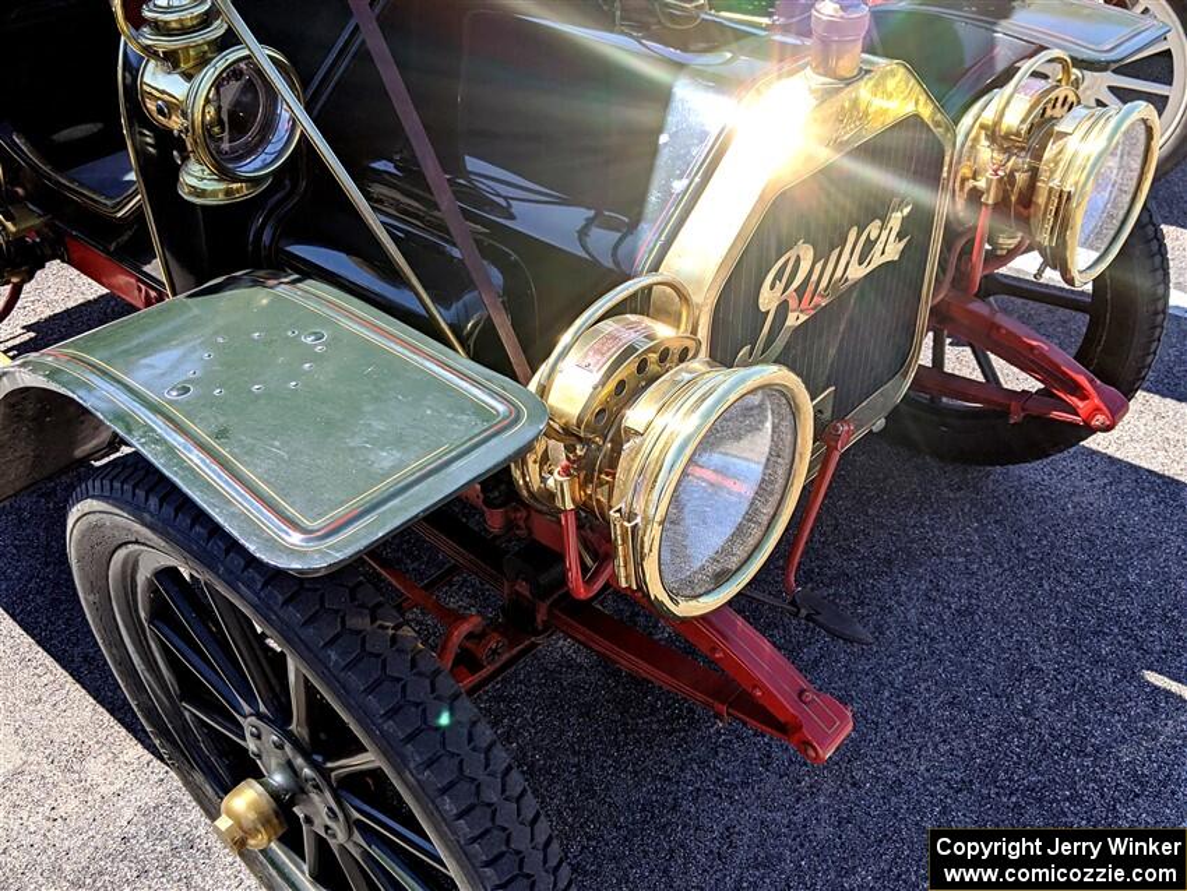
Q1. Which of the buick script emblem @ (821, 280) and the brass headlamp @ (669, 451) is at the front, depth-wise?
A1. brass headlamp

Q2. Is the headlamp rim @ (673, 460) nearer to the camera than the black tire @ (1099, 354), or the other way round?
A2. headlamp rim

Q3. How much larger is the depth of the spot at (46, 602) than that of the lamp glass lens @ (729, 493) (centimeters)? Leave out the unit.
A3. 63

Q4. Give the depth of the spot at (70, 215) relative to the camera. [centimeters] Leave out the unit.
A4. 218

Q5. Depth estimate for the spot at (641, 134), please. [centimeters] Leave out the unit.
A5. 164

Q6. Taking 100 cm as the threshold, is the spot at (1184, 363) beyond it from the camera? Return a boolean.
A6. true

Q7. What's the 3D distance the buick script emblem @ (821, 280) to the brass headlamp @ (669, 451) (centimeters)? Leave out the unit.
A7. 41

